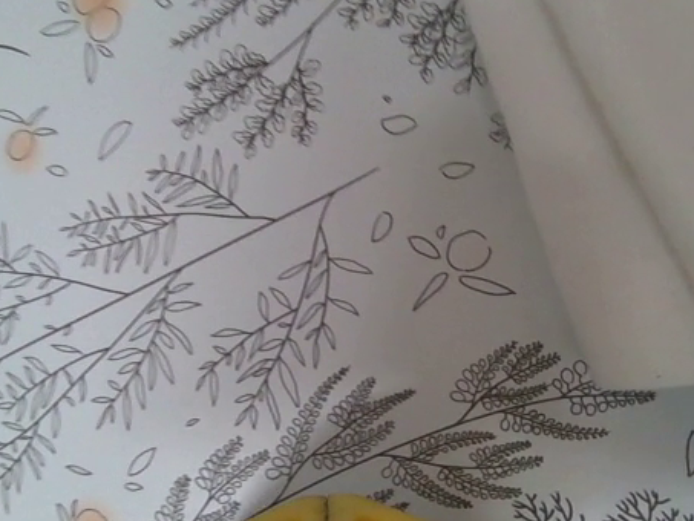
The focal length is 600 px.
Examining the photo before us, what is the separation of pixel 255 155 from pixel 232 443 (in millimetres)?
62

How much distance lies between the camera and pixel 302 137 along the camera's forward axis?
0.128 m

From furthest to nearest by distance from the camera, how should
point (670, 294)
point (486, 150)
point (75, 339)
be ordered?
point (75, 339), point (486, 150), point (670, 294)

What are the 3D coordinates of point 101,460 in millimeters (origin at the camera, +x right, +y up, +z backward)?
(-57, -47, -134)

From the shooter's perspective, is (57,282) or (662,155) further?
(57,282)

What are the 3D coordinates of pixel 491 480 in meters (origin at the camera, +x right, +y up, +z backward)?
(0.027, -0.041, -0.110)

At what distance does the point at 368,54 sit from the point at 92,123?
0.069 m

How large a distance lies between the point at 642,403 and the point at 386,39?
3.33 inches

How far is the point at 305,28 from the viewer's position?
0.428ft

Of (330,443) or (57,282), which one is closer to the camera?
(330,443)

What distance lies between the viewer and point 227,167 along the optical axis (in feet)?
0.434

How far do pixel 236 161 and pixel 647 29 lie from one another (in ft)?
0.264

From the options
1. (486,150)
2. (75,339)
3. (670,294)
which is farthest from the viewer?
(75,339)

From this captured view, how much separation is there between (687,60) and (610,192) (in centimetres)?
2.2

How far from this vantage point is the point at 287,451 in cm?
12.2

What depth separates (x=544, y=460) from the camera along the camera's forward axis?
0.352 ft

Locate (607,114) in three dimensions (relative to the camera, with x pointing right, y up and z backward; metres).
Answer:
(0.040, 0.023, -0.096)

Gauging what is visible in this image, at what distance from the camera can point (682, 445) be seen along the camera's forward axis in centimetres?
10.1

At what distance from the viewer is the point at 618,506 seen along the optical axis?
10.3 centimetres

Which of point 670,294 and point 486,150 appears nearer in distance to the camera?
point 670,294

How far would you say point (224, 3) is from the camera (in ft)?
0.449

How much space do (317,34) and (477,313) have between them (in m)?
0.067

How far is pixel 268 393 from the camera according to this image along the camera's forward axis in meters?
0.124
